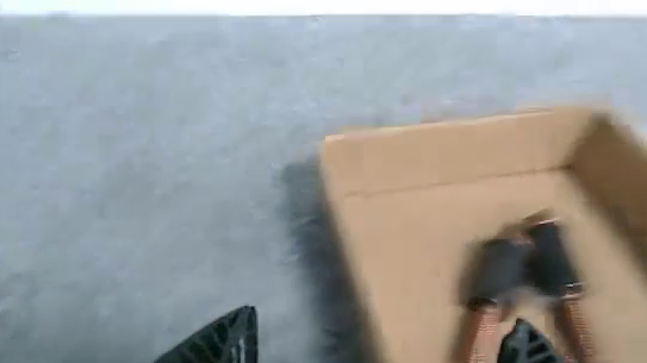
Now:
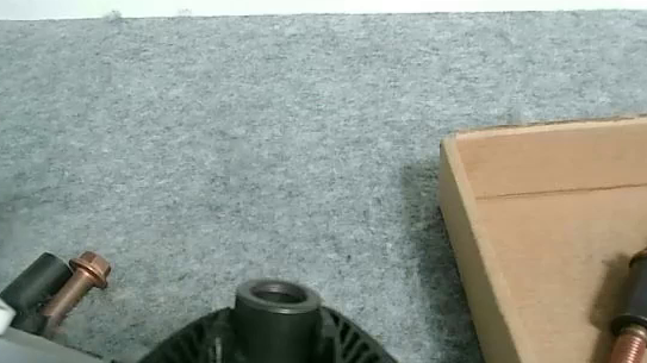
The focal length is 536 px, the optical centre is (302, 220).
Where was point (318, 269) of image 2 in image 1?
[203, 270]
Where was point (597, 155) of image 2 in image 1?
[454, 151]
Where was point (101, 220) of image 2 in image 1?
out of view
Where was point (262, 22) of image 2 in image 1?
[145, 22]
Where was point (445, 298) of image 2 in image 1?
[326, 289]
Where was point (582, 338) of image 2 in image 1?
[446, 318]
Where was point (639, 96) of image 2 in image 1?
[494, 95]
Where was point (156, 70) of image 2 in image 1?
[32, 73]
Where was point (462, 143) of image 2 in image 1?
[332, 144]
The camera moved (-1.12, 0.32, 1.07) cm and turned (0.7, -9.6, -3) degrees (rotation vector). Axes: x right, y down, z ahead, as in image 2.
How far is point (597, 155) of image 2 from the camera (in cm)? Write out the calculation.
Same point in image 1: (454, 151)
Lens distortion: small
Corrected for the turn = (454, 151) rotated by (-0.7, 9.6, 3) degrees = (560, 164)
Shift in x = 560 - 597 = -37 px
Pixels from centre = 560 - 302 = 258 px
Depth = (focal length · move right - pixels from centre · move ahead) / shift = (536 · (-1.12) - 258 · 1.07) / (-37) = (-600.32 - 276.06) / (-37) = -876.38 / (-37) = 23.7 cm
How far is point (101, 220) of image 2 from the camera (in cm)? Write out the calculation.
Same point in image 1: out of view, so can't triangulate
Estimated depth ≈ 27.4 cm
